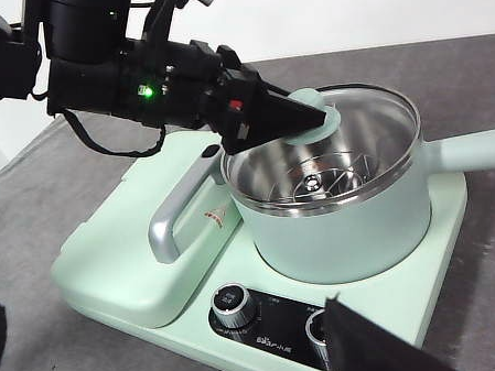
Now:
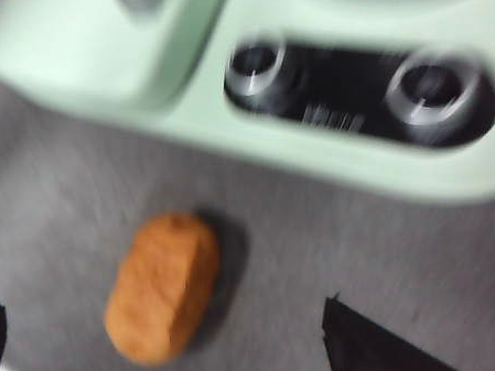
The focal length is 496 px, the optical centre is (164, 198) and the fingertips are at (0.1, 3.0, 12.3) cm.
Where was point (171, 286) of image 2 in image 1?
out of view
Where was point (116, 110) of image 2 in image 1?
[134, 323]
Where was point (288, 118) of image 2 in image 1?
[246, 341]
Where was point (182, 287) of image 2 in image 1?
out of view
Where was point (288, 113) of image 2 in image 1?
[246, 339]
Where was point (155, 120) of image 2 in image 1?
[159, 333]
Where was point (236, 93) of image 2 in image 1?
[215, 320]
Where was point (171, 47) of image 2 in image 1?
[179, 285]
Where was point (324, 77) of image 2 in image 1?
[270, 318]
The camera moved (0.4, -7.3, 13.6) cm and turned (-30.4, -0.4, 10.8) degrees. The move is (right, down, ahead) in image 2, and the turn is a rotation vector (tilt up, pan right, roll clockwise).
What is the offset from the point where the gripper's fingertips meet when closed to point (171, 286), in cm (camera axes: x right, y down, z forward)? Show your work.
Match in image 1: out of view, so can't triangulate
Depth by eye ≈ 28.1 cm
Right of the camera = (x - centre x) · depth / focal length = (171 - 164) · 28.1 / 496 = 0.4 cm
Down from the camera = (y - centre y) · depth / focal length = (286 - 198) · 28.1 / 496 = 5.0 cm
Offset = (right, down, depth) - fingertips = (0.4, 5.0, 28.1) - (0.1, 3.0, 12.3) = (0.3, 2.0, 15.8) cm
Between the fingers? no
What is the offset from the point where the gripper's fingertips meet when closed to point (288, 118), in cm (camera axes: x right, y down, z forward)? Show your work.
Match in image 1: (246, 341)
Lens distortion: small
Corrected for the turn = (246, 341) rotated by (30.4, 0.4, -10.8) degrees = (250, 54)
Shift in y = 54 - 118 = -64 px
Pixels from centre = 54 - 198 = -144 px
Depth = (focal length · move down - pixels from centre · move ahead) / shift = (496 · (-7.3) - (-144) · 13.6) / (-64) = (-3620.8 - (-1958.4)) / (-64) = -1662.4 / (-64) = 26.0 cm
Right of the camera = (x - centre x) · depth / focal length = (288 - 164) · 26.0 / 496 = 6.5 cm
Down from the camera = (y - centre y) · depth / focal length = (118 - 198) · 26.0 / 496 = -4.2 cm
Offset = (right, down, depth) - fingertips = (6.5, -4.2, 26.0) - (0.1, 3.0, 12.3) = (6.4, -7.2, 13.7) cm
Between the fingers? no
